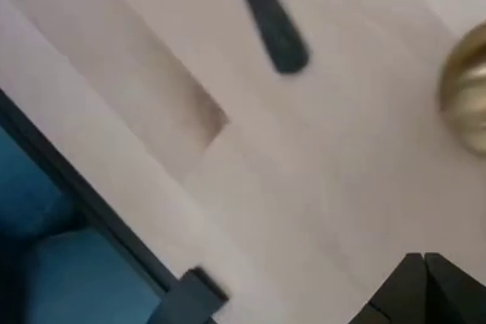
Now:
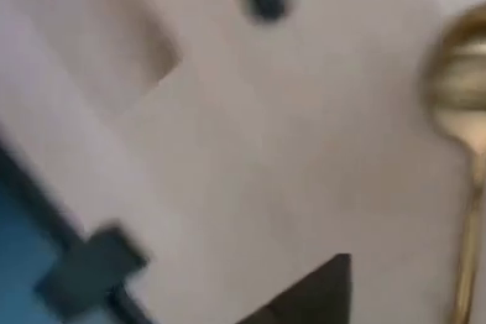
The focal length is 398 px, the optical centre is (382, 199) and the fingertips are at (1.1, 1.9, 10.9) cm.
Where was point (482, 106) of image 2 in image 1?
out of view
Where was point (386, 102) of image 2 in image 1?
[412, 129]
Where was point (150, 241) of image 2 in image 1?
[228, 280]
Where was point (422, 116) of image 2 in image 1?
[449, 137]
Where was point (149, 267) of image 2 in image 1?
[230, 303]
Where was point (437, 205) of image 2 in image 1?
[475, 219]
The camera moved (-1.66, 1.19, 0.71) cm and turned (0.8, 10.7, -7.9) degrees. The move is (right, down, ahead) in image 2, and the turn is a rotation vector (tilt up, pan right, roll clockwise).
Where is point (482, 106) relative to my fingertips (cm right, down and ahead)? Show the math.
Same point in image 1: out of view, so can't triangulate
Depth ≈ 15.2 cm
Right of the camera = (x - centre x) * depth / focal length = (482 - 382) * 15.2 / 398 = 3.8 cm
Down from the camera = (y - centre y) * depth / focal length = (106 - 199) * 15.2 / 398 = -3.6 cm
From the fingertips = (right, down, depth) - fingertips = (3.8, -3.6, 15.2) - (1.1, 1.9, 10.9) = (2.7, -5.5, 4.3) cm
Between the fingers? no
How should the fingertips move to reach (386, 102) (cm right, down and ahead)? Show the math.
Same point in image 1: (412, 129)
Lens distortion: small
Without the rotation = (412, 129) rotated by (-0.8, -10.7, 7.9) degrees = (347, 134)
Disparity in x = 347 - 386 = -39 px
Pixels from centre = 347 - 382 = -35 px
Depth = (focal length * move right - pixels from centre * move ahead) / disparity = (398 * (-1.66) - (-35) * 0.71) / (-39) = (-660.68 - (-24.85)) / (-39) = -635.83 / (-39) = 16.3 cm
Right of the camera = (x - centre x) * depth / focal length = (386 - 382) * 16.3 / 398 = 0.2 cm
Down from the camera = (y - centre y) * depth / focal length = (102 - 199) * 16.3 / 398 = -4.0 cm
From the fingertips = (right, down, depth) - fingertips = (0.2, -4.0, 16.3) - (1.1, 1.9, 10.9) = (-0.9, -5.9, 5.4) cm
Between the fingers? no
